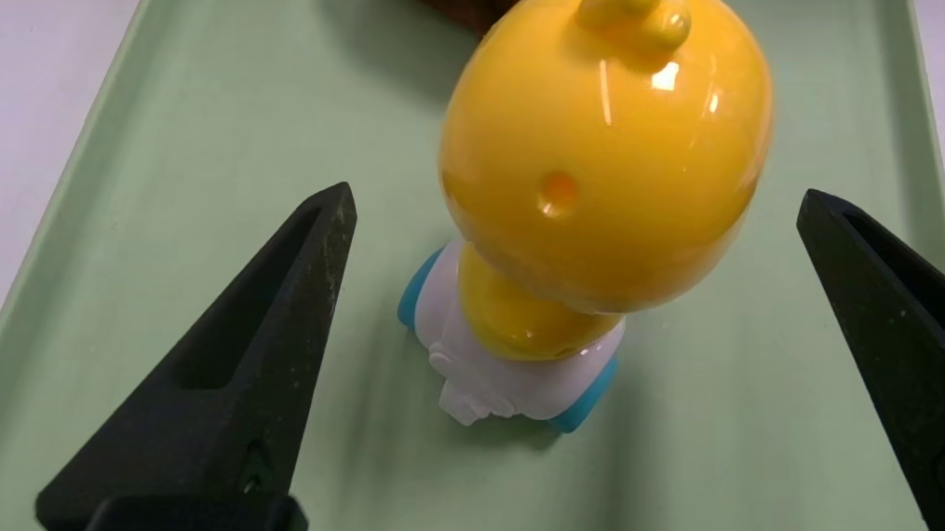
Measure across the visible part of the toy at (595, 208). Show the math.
True span ≈ 4.3 cm
Opposite edges: (442, 142), (717, 261)
Span in pixels = √((717 − 442)² + (261 − 142)²) = 300 px
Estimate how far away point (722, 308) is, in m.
0.18
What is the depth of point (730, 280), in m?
0.19
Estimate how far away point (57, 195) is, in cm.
17.0
